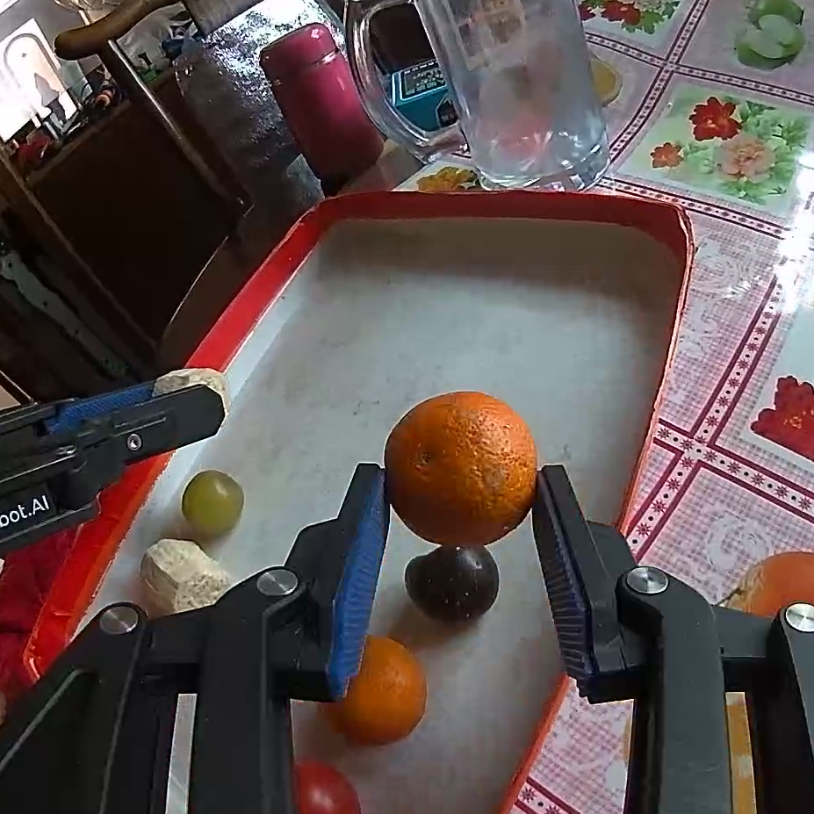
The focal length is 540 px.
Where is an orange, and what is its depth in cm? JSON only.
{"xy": [459, 458], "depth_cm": 11.0}
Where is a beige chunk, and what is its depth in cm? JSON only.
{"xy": [181, 578], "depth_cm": 16.6}
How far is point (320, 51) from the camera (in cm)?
37.6
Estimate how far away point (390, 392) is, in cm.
22.9
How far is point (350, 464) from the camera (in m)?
0.210
